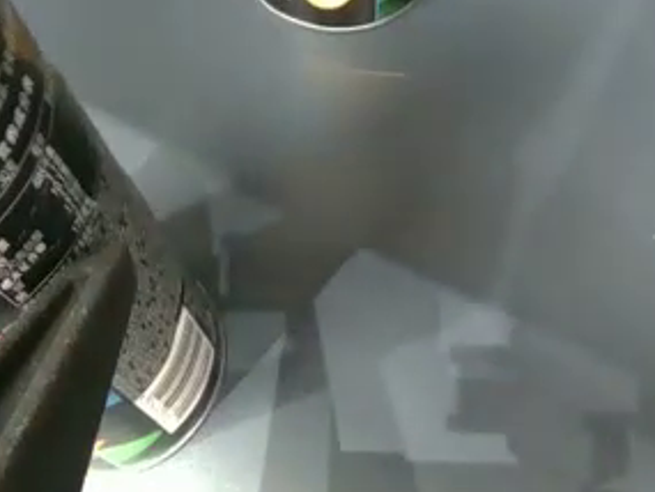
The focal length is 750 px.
- Which is at less depth: pixel x=166, y=35 or pixel x=460, y=309?
- Pretty sure it's pixel x=460, y=309.
- Please tell me the depth of pixel x=247, y=31 as seen from the camera. I need it in centimetres.
- 29.0 centimetres or so.
- Can you tell me whether pixel x=398, y=12 or pixel x=368, y=378 is closer to the camera?
- Pixel x=368, y=378 is closer to the camera.
- What's the distance between pixel x=143, y=157 and pixel x=247, y=31 (centimetres)?
- Looks like 6.4 centimetres.
- Looking at this photo, what's the depth of pixel x=143, y=157 (centimetres)?
- Pixel x=143, y=157 sits about 26.6 centimetres away.
- Please tell me the depth of pixel x=596, y=70 as seen from the camera. I need it in centimetres.
- About 26.9 centimetres from the camera.
